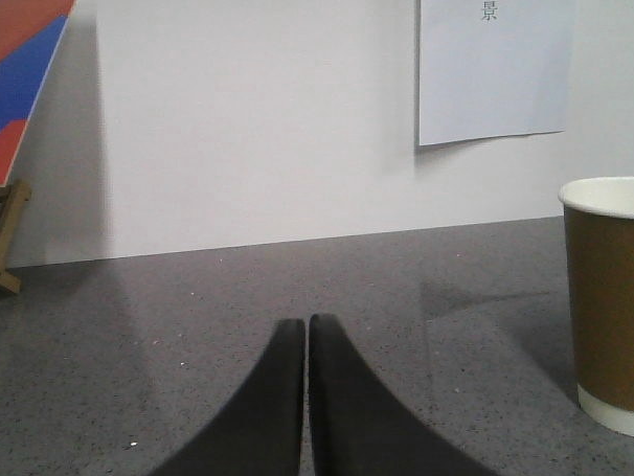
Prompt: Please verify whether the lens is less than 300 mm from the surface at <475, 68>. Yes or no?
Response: No

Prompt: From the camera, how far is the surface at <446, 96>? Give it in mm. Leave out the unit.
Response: 638

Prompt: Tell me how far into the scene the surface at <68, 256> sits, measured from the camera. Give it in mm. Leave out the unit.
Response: 687

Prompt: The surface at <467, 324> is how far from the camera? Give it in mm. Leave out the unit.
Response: 428

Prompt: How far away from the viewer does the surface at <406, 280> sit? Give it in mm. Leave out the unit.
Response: 529

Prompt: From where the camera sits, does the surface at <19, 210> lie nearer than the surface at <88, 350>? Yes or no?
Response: No

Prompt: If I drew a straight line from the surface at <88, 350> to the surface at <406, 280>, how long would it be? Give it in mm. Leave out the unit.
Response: 303

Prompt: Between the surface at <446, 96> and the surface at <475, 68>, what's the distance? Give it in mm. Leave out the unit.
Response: 46

